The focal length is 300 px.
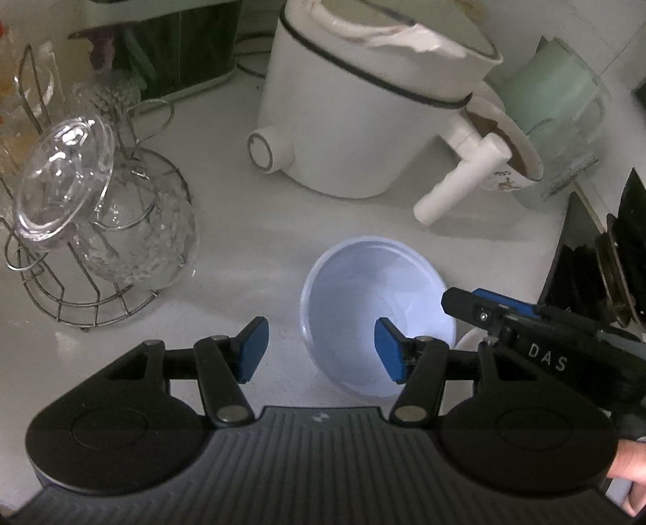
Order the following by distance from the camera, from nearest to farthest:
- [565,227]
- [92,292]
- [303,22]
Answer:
[303,22] < [92,292] < [565,227]

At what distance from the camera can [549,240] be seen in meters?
0.397

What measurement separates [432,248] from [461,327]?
85 mm

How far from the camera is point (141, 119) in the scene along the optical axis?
252 mm

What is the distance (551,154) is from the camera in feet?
1.123

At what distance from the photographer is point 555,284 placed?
1.114 ft

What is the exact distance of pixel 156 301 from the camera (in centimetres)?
19.5

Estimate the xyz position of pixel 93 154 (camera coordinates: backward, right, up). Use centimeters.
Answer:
(-8.3, -8.4, 3.7)

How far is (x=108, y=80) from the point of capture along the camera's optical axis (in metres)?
0.153

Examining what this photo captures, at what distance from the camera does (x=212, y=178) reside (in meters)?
0.250

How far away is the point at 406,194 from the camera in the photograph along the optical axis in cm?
31.6

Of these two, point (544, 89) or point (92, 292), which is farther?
point (544, 89)

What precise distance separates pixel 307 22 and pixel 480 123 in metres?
0.325

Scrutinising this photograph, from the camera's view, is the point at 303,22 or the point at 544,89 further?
the point at 544,89

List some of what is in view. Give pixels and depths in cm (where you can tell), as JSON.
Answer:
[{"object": "white counter", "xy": [251, 259], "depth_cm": 23.2}, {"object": "black stove", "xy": [597, 259]}, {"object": "mint kettle", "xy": [556, 92], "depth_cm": 34.2}, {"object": "pale blue bowl", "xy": [372, 317]}, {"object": "white bowl", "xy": [468, 339], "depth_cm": 20.7}]

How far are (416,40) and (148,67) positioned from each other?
24.5 cm

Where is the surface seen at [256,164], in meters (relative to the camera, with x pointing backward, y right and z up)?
(-0.251, -0.057, 0.077)

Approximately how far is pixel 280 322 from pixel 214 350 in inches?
5.10
